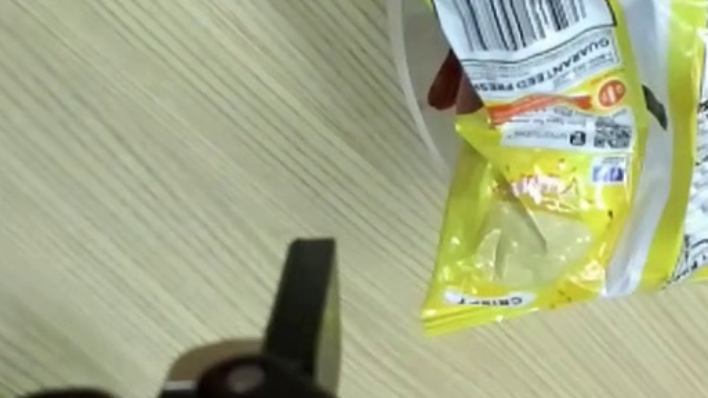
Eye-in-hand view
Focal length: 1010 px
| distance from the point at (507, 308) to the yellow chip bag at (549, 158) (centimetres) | 5.1 |
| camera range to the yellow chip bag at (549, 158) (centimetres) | 26.8 |
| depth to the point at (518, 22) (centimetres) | 24.1 |
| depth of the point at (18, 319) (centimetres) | 39.3 |
